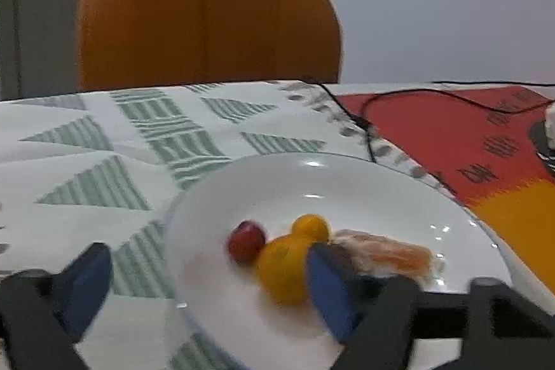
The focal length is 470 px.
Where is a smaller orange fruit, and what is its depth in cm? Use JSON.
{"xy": [309, 227], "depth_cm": 27.7}
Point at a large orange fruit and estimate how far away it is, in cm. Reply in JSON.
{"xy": [282, 267], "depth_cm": 24.3}
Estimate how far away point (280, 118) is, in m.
0.46
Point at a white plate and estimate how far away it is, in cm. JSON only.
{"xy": [458, 224], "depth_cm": 28.4}
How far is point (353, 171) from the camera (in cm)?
32.7
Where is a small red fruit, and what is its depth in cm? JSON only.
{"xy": [246, 241], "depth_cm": 27.0}
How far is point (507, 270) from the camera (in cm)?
23.5
